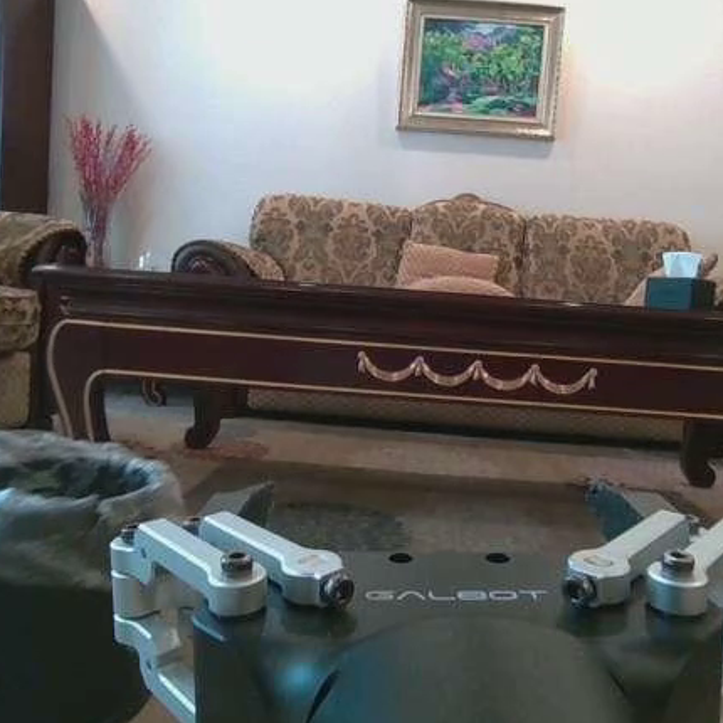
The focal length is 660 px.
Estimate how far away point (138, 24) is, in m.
3.380
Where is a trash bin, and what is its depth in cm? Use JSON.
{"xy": [29, 506], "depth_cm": 64.1}
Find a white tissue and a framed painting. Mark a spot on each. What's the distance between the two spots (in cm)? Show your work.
White tissue: pixel (680, 264), depth ≈ 161.7 cm
Framed painting: pixel (481, 61), depth ≈ 331.5 cm
Gap in the image plane ≈ 126.3 cm
Depth gap = 331.5 - 161.7 = 169.8 cm
Distance = √(gap in the image plane² + depth gap²) = √(126.3² + 169.8²) = 211.6 cm
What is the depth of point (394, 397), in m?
1.274
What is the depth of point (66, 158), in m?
3.428
